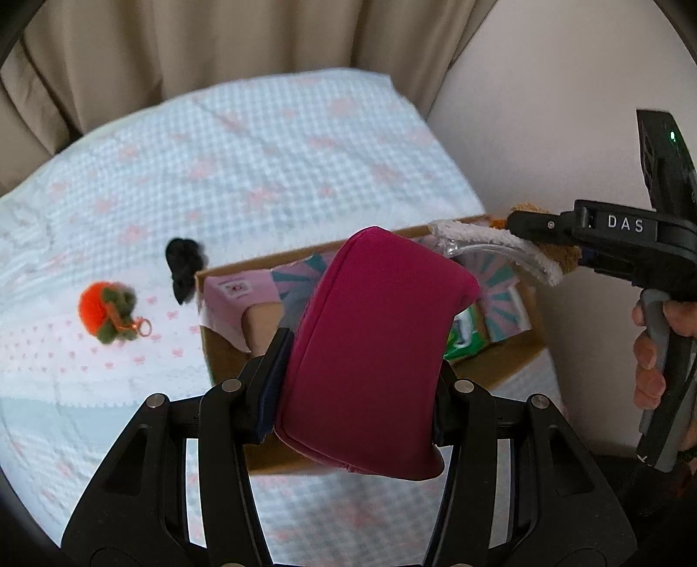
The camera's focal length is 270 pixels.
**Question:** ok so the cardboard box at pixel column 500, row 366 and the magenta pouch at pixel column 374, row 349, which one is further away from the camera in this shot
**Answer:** The cardboard box lies farther out.

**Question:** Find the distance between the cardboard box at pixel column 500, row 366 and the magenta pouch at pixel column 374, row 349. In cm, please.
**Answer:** It comes to 21.9 cm.

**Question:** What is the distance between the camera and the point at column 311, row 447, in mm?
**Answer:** I'd estimate 73 mm.

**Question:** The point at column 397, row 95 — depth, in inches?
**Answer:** The camera is 17.8 in from the point at column 397, row 95.

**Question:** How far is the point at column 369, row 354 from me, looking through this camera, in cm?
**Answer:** Close to 8.6 cm.

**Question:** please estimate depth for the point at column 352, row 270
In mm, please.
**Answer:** About 101 mm.

